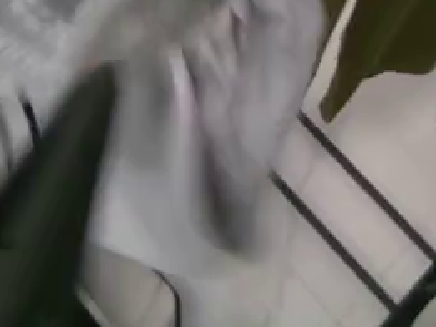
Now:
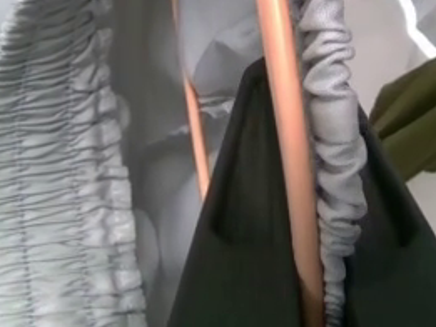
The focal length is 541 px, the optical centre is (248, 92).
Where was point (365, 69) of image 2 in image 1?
out of view
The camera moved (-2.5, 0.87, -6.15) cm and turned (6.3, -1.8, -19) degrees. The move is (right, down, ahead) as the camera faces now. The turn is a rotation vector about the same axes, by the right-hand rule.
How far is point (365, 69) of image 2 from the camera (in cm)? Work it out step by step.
Match in image 1: out of view, so can't triangulate
Estimated depth ~ 147.9 cm
